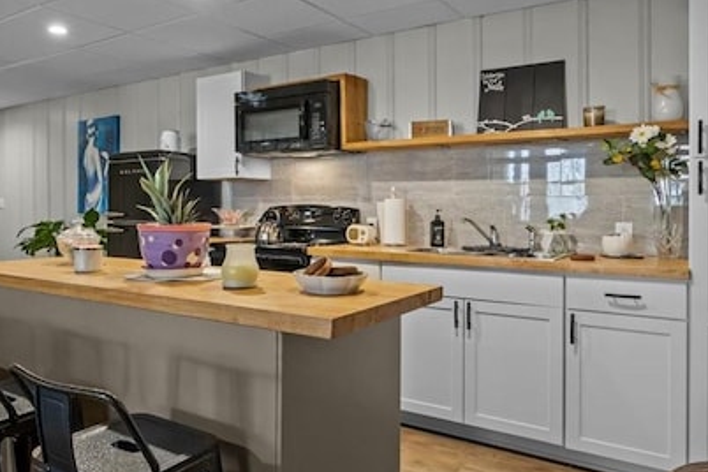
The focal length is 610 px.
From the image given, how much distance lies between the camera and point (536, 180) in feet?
12.1

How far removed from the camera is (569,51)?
357cm

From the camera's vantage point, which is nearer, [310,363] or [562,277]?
[310,363]

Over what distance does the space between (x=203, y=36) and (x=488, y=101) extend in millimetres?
1975

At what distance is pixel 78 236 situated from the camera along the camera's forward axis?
7.31ft

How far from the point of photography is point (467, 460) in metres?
3.03

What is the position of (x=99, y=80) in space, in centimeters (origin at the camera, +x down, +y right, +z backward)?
(-145, -237, -540)

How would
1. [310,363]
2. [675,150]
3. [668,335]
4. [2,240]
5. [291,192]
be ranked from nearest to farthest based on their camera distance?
[310,363] < [668,335] < [675,150] < [291,192] < [2,240]

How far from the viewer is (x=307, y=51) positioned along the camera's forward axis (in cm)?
449

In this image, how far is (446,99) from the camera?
3.94 metres

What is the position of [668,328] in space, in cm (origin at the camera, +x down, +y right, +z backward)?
(39, 134, -277)

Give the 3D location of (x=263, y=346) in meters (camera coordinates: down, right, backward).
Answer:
(0.27, -0.23, -1.50)

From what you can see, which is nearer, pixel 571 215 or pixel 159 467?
pixel 159 467

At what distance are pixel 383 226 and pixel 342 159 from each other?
654 millimetres

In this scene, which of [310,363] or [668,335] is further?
[668,335]

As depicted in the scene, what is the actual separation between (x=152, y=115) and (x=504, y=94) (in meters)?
3.25

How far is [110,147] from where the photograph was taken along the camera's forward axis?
5721mm

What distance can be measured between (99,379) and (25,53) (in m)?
3.64

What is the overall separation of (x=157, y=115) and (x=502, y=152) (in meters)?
3.20

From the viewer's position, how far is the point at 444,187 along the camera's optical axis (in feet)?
13.0

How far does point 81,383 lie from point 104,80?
166 inches

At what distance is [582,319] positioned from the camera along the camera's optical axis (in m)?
2.92

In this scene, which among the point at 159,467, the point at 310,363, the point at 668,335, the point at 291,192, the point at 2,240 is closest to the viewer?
the point at 159,467
